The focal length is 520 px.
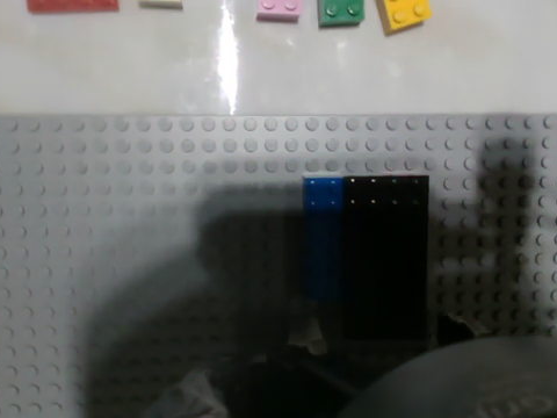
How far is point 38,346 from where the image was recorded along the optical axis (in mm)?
207

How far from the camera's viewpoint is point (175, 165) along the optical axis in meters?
0.203

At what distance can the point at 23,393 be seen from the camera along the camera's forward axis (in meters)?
0.209

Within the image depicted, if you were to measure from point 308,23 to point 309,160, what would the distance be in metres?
0.052

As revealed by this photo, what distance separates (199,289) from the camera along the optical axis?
20.9 centimetres

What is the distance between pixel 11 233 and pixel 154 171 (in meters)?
0.059

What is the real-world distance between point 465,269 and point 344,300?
53mm

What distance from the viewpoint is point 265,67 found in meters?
0.201

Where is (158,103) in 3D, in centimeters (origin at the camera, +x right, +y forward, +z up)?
(-4.5, 20.0, 4.0)

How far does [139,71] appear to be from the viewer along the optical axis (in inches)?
7.82

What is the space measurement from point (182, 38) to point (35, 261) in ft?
0.334

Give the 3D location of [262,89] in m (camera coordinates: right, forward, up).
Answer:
(-0.006, 0.202, 0.046)

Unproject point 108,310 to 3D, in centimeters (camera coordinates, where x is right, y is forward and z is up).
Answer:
(-6.6, 20.7, -4.0)

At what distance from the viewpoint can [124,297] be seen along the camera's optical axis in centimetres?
20.7

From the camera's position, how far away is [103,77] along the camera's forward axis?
0.198m

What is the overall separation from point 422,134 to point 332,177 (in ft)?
0.130

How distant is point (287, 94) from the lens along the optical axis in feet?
0.665

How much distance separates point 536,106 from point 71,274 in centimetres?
19.4
